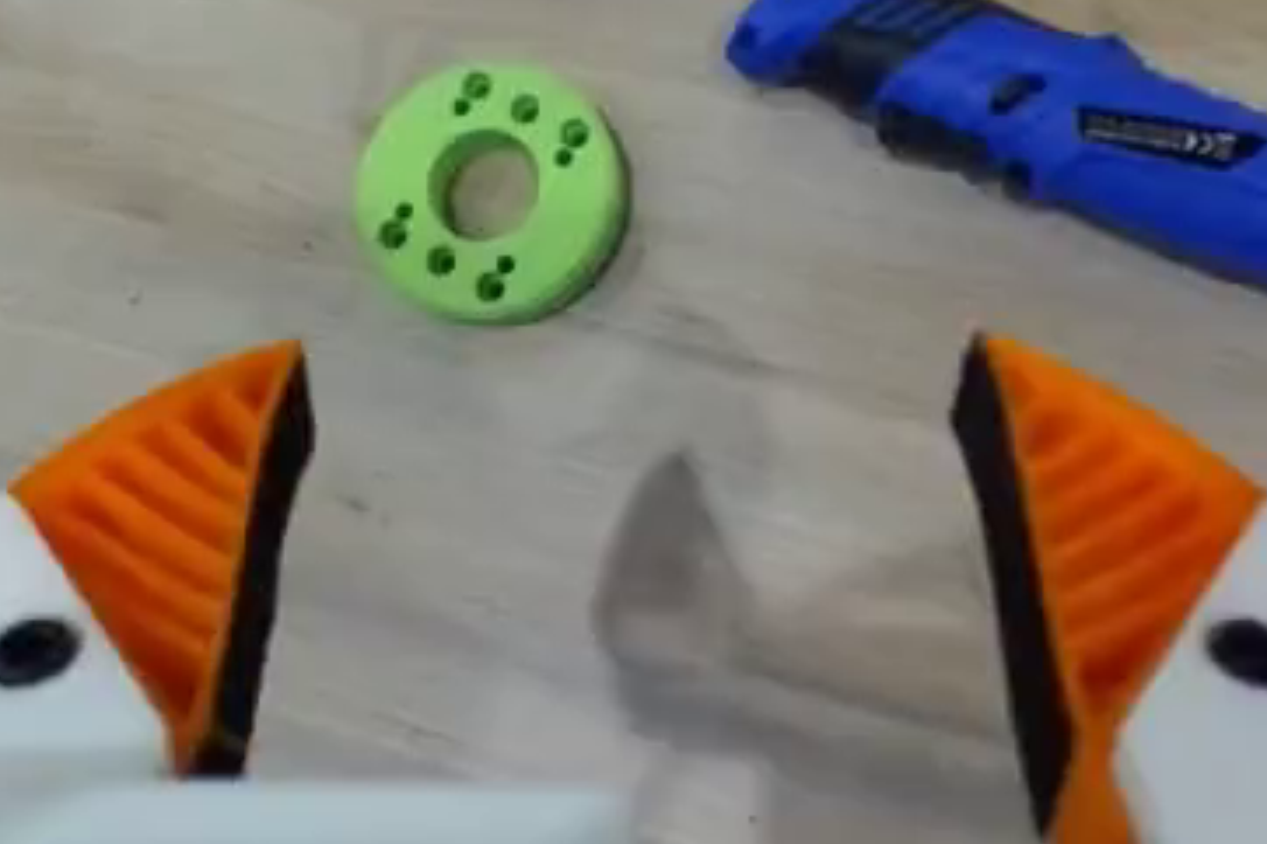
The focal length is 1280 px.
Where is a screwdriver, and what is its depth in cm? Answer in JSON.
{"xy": [1069, 117], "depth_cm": 37.4}
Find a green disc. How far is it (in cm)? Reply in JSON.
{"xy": [495, 194], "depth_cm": 44.1}
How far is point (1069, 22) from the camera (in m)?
0.421
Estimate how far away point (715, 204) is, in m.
0.430
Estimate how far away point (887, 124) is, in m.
0.402
